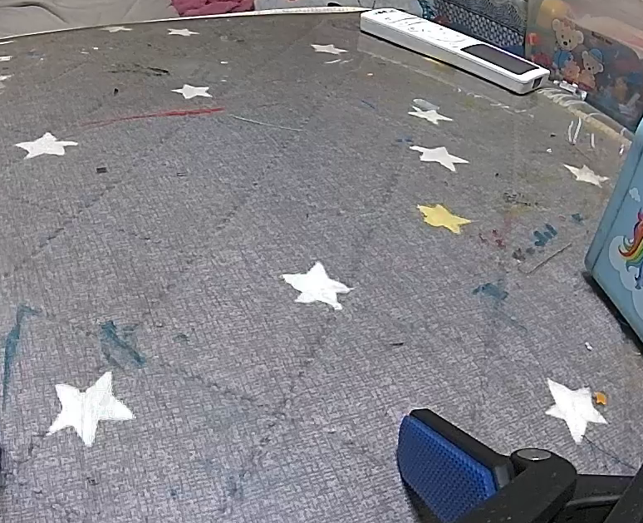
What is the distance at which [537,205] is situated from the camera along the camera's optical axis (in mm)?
283

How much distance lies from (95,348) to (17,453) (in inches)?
1.71

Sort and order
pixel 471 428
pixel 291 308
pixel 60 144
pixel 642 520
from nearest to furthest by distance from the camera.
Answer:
pixel 642 520 < pixel 471 428 < pixel 291 308 < pixel 60 144

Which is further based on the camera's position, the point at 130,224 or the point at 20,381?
the point at 130,224

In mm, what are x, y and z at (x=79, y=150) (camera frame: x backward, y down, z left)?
(-274, -53, 113)

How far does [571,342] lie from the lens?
8.08 inches

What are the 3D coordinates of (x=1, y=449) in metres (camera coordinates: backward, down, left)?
(-0.140, 0.049, 0.081)

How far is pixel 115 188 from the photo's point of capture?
250 millimetres

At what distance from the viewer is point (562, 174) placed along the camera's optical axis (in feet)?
1.04

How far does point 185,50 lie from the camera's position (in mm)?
408

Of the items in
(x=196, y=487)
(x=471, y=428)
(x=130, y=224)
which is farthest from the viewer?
(x=130, y=224)

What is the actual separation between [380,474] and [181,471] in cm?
5.1

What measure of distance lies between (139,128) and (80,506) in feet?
0.70

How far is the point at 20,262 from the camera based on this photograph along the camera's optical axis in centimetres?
20.2

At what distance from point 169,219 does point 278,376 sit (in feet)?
0.29

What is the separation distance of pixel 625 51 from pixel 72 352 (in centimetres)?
143.5

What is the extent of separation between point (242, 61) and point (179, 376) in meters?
0.28

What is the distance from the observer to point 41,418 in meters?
0.15

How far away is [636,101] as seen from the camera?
1.28 m

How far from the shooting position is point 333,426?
0.17 m

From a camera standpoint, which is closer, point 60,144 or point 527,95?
point 60,144

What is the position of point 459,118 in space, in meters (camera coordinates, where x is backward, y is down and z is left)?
(-0.360, -0.084, -0.084)

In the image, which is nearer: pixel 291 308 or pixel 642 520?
pixel 642 520
